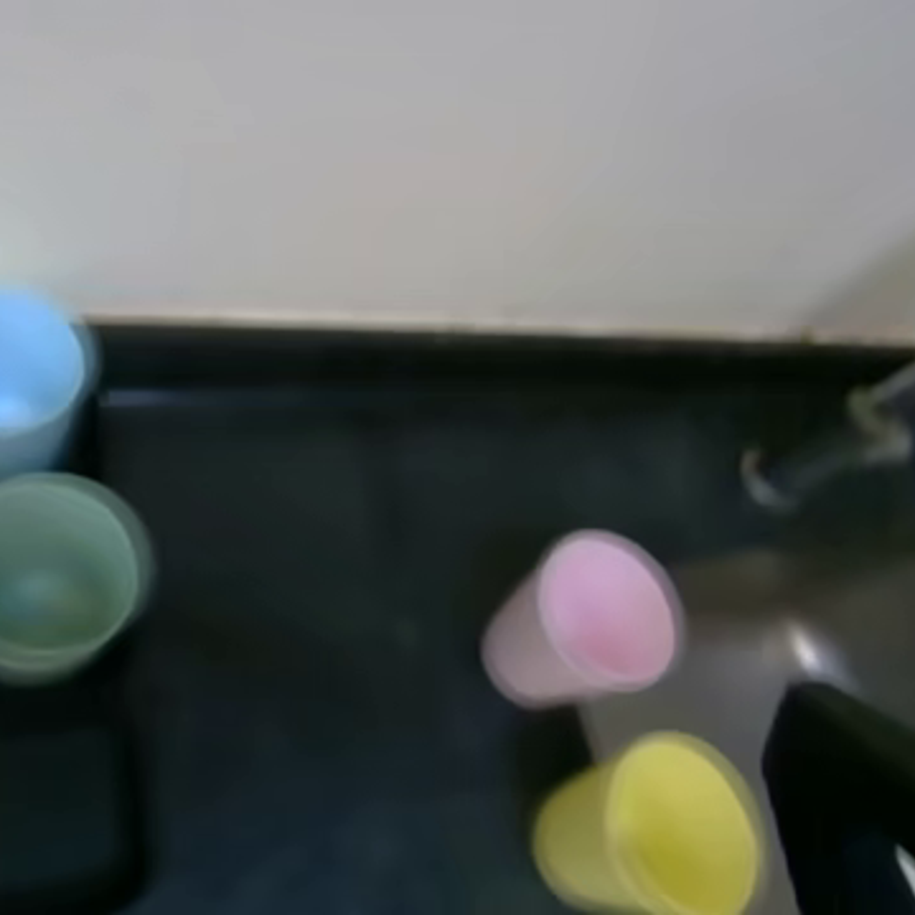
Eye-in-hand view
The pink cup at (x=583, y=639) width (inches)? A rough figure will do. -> 3
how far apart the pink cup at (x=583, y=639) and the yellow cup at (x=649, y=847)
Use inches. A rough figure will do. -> 4
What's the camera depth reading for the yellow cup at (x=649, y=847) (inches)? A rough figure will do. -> 15
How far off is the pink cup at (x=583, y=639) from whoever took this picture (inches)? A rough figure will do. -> 17
